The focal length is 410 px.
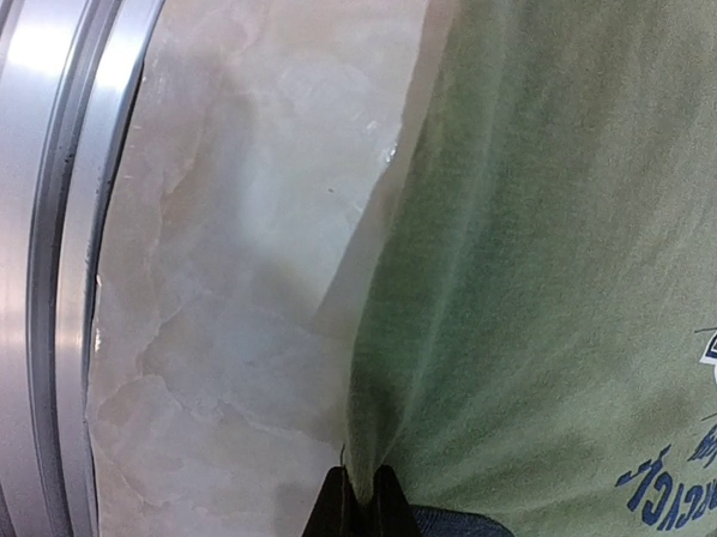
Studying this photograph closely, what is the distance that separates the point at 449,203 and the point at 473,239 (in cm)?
1.1

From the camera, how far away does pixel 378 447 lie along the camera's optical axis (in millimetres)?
99

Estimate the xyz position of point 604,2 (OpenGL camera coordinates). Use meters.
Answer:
(0.070, 0.075, -0.084)

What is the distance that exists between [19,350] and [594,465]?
0.190 m

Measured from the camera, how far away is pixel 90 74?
7.0 centimetres

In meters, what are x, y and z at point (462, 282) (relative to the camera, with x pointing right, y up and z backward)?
(0.025, -0.003, -0.097)

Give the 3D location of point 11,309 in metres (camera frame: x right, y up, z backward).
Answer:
(-0.091, -0.011, -0.080)

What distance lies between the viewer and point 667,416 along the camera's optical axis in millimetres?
123

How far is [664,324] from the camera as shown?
0.369 ft

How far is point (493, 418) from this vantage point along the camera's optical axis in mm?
108

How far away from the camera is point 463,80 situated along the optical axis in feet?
0.276

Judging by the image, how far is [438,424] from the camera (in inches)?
4.14

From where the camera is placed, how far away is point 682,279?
10.9cm

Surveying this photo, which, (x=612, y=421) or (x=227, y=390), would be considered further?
(x=612, y=421)

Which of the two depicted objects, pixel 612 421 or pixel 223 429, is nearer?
pixel 223 429

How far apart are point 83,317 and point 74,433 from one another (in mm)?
39

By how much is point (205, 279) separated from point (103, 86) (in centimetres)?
5.0

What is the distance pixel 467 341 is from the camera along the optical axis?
10.1cm

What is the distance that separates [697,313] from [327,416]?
13.4 centimetres
